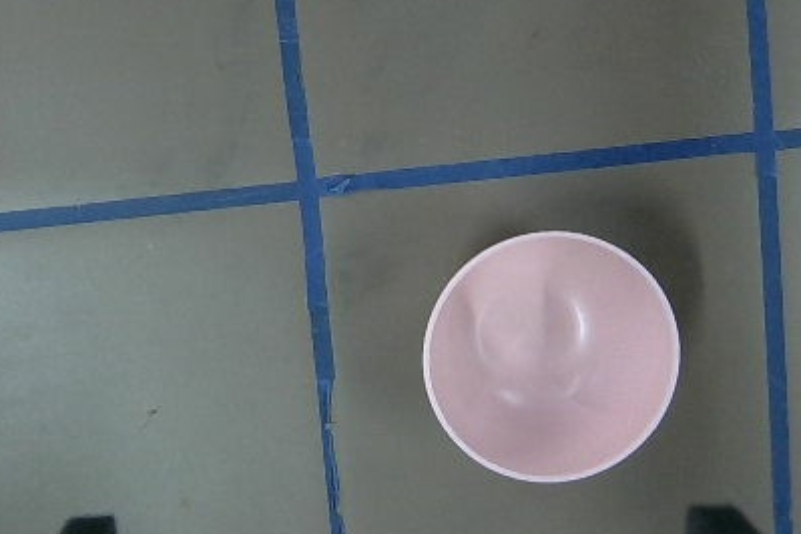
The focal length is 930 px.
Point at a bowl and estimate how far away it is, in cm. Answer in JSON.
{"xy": [553, 340], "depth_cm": 48.6}
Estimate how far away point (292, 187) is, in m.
0.481
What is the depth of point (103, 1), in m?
0.470
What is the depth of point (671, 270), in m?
0.487
